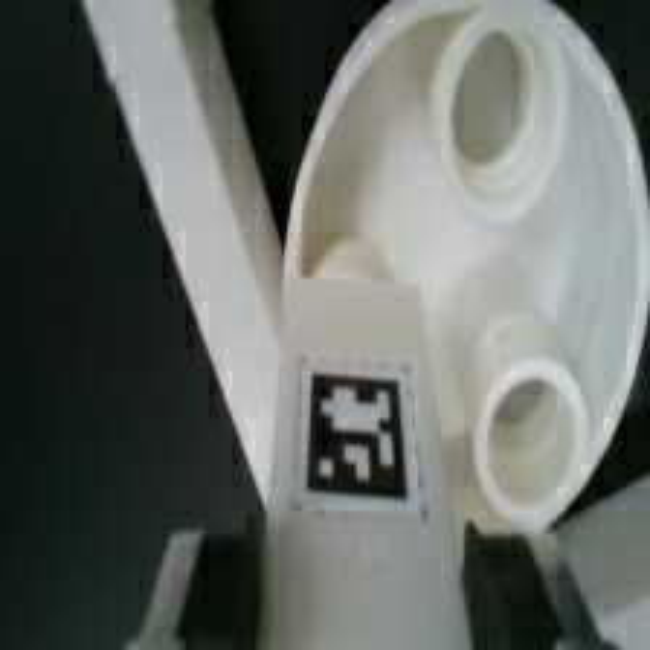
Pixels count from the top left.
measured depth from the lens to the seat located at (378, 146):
14.9cm.
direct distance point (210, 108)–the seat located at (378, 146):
5.3cm.
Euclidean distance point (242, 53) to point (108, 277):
7.1cm.
